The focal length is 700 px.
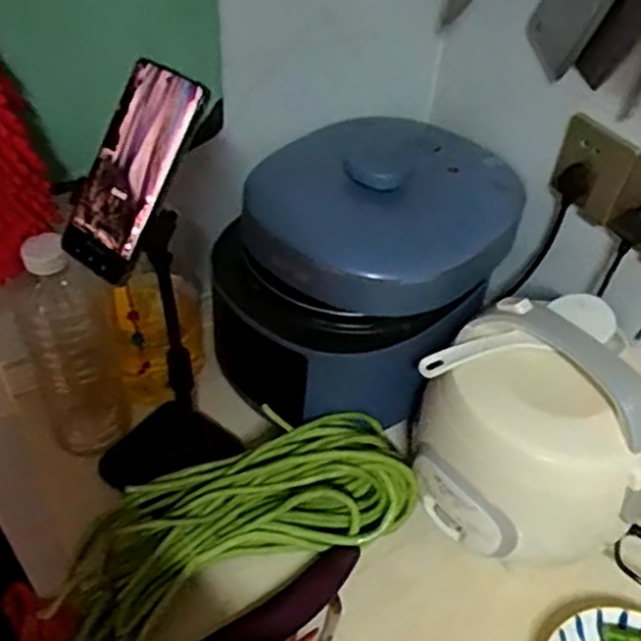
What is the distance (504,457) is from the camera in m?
0.628

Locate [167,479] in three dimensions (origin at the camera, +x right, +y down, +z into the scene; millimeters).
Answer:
(-155, 161, 705)

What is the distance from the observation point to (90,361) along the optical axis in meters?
0.719

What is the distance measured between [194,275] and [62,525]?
434 mm

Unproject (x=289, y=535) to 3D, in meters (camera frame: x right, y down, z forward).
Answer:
(-0.031, 0.217, 0.704)

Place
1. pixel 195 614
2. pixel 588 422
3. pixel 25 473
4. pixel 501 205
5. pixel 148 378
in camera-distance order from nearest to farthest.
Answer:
pixel 588 422, pixel 195 614, pixel 501 205, pixel 148 378, pixel 25 473

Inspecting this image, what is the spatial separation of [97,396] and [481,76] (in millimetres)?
578

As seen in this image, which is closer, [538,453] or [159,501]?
[538,453]

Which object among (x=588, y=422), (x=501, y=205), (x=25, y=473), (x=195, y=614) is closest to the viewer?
(x=588, y=422)

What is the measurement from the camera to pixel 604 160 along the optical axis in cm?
70.8

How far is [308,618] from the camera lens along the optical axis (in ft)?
2.157

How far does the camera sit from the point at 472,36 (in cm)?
78.9

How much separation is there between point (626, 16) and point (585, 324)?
282 mm

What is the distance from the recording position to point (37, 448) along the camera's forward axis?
0.900m

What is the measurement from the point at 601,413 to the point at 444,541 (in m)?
0.223

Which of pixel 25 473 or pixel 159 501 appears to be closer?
pixel 159 501

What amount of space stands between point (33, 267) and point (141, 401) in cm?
25.7

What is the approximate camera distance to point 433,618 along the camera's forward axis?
0.683 m

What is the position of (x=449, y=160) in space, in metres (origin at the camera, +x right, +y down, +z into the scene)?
(0.141, -0.175, 0.763)

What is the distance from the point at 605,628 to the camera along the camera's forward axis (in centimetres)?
66.0

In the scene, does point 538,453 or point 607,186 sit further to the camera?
point 607,186

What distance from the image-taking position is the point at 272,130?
839mm

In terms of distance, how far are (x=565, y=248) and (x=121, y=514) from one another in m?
0.556
